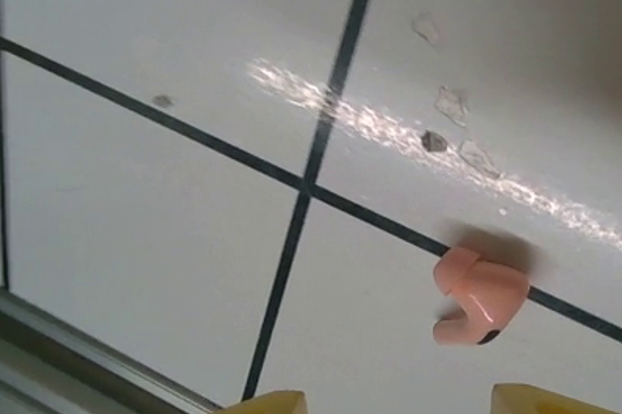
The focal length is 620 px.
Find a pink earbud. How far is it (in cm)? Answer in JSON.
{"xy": [489, 291], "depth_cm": 14.2}
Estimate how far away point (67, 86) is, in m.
0.17
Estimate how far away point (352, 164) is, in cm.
15.2
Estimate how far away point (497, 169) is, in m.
0.14
